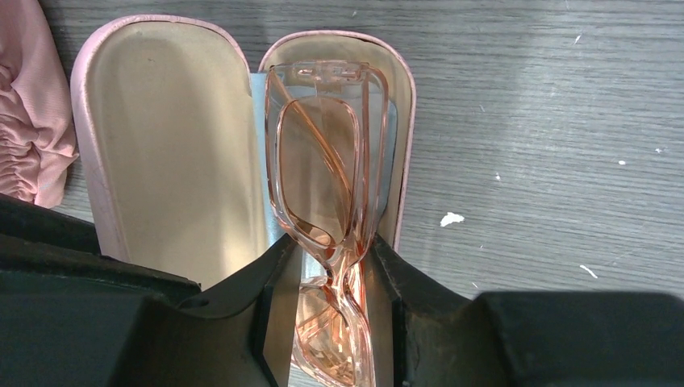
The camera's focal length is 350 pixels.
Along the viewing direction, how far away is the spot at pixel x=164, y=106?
In this image, the depth of the spot at pixel x=164, y=106 is roughly 107 millimetres.

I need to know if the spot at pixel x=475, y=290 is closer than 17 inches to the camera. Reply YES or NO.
YES.

